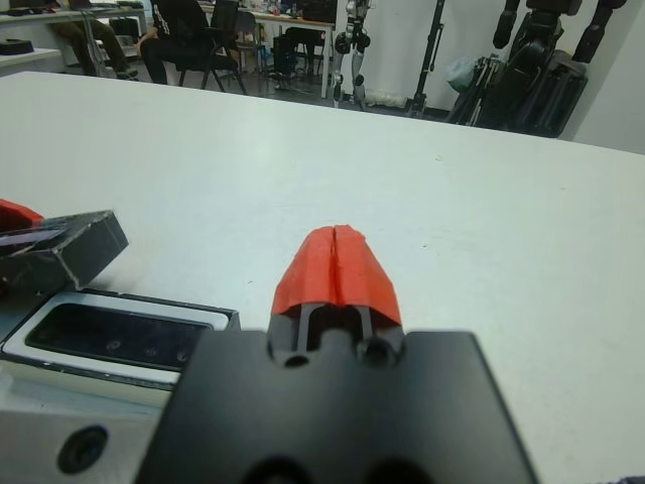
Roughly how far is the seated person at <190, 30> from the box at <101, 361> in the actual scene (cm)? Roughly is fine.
255 centimeters

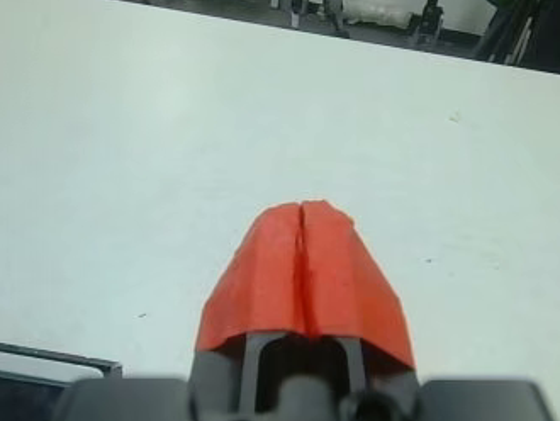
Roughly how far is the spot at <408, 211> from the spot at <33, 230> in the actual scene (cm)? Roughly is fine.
21 centimeters

